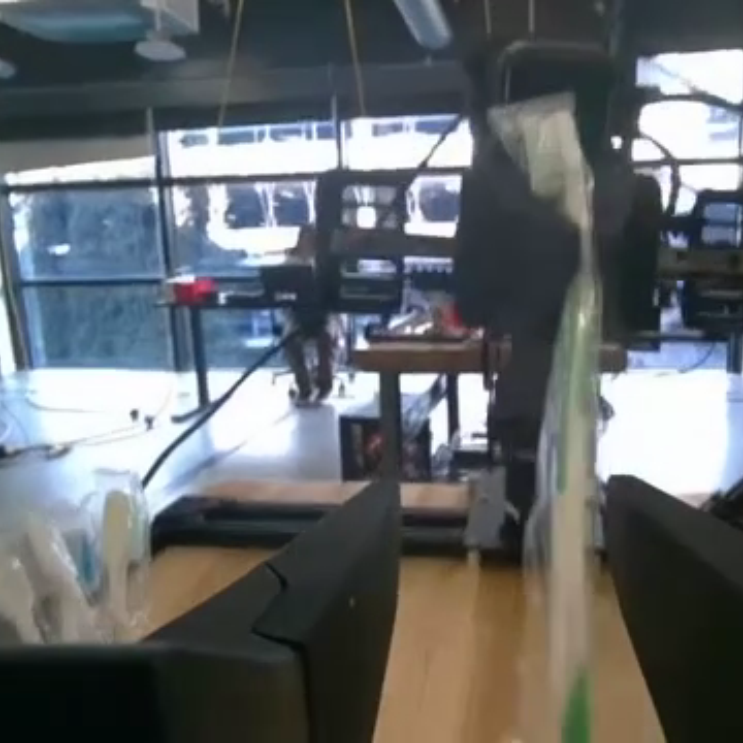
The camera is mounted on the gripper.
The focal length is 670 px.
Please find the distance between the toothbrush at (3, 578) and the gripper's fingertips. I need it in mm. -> Roughly 253 millimeters
